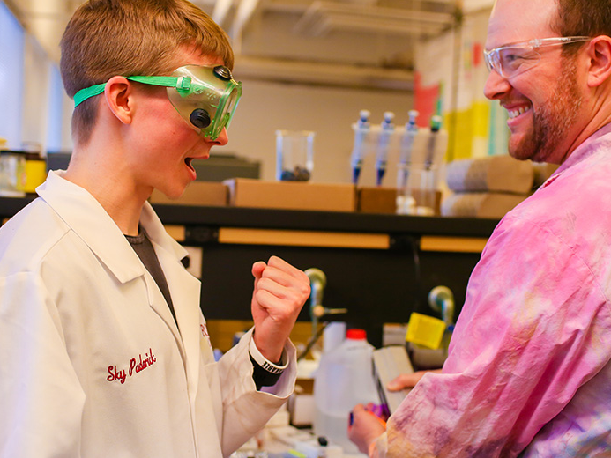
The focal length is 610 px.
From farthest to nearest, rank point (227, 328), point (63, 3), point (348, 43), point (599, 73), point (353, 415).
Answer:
point (348, 43)
point (63, 3)
point (227, 328)
point (353, 415)
point (599, 73)

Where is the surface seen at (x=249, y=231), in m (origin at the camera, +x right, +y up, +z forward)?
(-0.18, -0.01, 2.00)

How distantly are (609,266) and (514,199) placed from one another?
1315 millimetres

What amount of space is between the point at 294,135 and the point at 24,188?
1.04 metres

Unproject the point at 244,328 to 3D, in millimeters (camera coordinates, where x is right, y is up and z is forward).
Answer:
(-283, -460, 2841)

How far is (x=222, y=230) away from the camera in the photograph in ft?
6.55

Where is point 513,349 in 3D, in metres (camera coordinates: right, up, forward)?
(0.37, -0.21, 1.09)

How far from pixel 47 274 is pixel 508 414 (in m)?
0.83

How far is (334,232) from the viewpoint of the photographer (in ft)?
6.74

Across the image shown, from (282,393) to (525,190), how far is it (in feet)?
4.76

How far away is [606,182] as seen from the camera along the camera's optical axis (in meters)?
1.12

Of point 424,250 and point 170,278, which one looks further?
point 424,250

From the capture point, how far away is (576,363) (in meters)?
1.07

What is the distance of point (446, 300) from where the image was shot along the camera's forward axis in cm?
210

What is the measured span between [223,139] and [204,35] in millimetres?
210

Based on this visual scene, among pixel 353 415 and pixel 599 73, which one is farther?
pixel 353 415

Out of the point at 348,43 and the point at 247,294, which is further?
the point at 348,43

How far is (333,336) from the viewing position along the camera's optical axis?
88.8 inches

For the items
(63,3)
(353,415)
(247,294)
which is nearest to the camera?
(353,415)

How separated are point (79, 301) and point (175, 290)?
0.32 meters

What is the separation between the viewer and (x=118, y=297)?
1.07 metres

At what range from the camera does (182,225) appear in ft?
6.50

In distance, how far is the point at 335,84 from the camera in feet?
30.0
